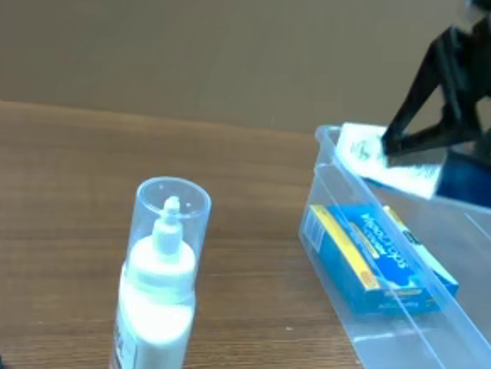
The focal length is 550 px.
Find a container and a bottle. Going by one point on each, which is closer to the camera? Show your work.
Container: at (452, 361), depth ~ 27.1 cm
Bottle: at (156, 305), depth ~ 21.4 cm
Comparison: 21.4 < 27.1
Answer: bottle
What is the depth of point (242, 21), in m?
0.588
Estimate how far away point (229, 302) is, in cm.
38.3
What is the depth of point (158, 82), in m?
0.599
